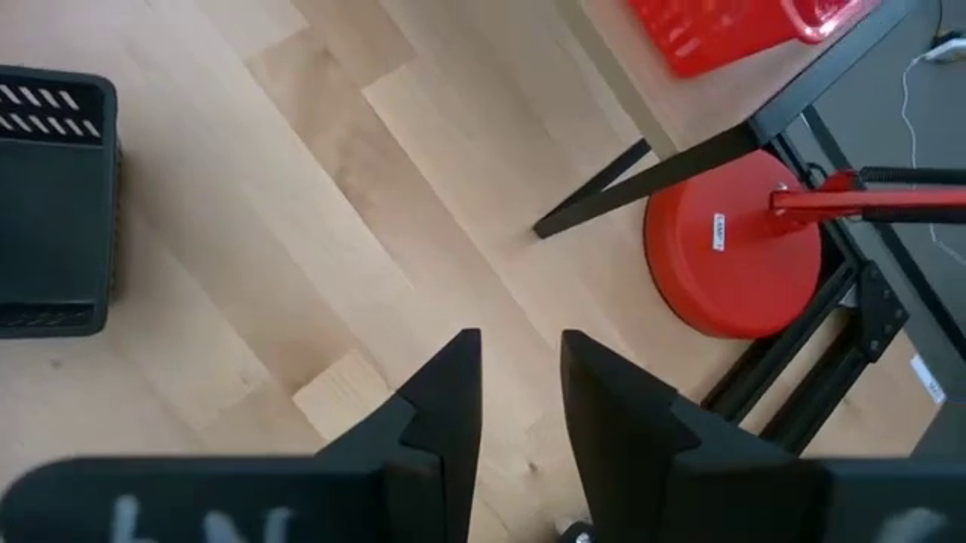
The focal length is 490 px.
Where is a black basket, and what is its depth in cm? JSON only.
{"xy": [58, 106], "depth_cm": 22.0}
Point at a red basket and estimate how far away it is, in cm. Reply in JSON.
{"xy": [705, 32], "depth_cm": 17.5}
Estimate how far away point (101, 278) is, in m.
0.227
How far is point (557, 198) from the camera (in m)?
0.335
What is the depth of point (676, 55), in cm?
18.8
